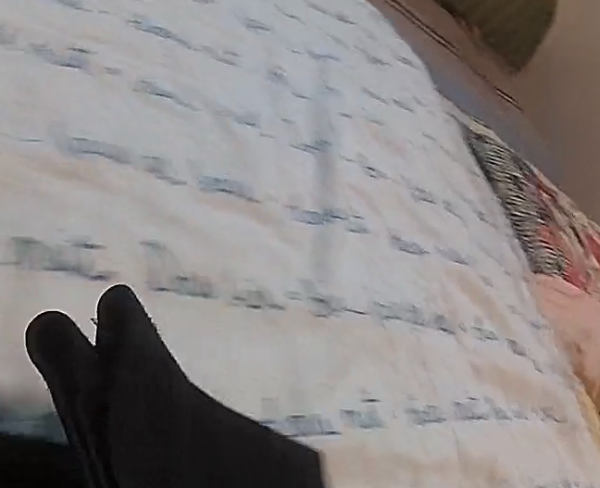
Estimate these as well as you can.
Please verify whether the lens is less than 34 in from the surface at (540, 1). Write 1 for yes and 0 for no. 0
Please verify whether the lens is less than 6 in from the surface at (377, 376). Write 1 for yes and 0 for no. 0
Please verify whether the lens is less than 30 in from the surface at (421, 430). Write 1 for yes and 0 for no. 1
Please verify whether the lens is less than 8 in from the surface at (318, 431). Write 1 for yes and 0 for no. 0
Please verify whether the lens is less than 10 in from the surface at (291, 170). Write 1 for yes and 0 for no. 0
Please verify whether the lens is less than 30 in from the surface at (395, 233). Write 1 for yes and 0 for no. 1
